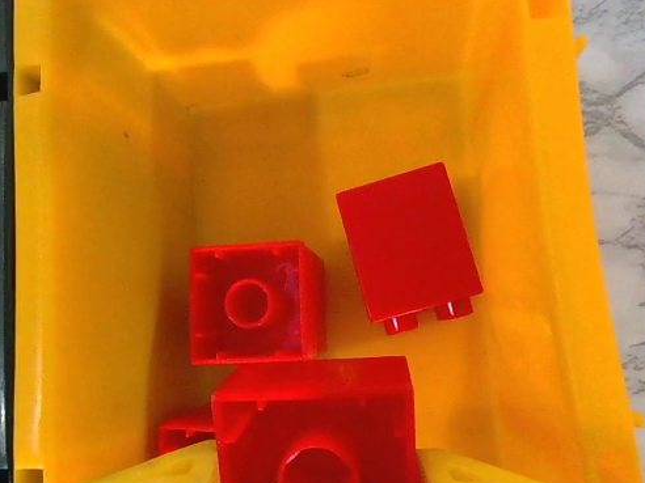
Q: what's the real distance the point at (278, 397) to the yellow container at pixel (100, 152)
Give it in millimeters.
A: around 90 millimeters
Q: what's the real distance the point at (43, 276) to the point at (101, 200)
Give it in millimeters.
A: around 29 millimeters
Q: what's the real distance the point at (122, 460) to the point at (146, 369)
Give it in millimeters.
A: around 25 millimeters
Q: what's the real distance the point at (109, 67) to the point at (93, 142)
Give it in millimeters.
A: around 24 millimeters
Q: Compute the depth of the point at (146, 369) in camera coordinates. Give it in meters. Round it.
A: around 0.14 meters
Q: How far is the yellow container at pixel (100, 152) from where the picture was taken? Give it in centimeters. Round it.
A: around 13 centimeters
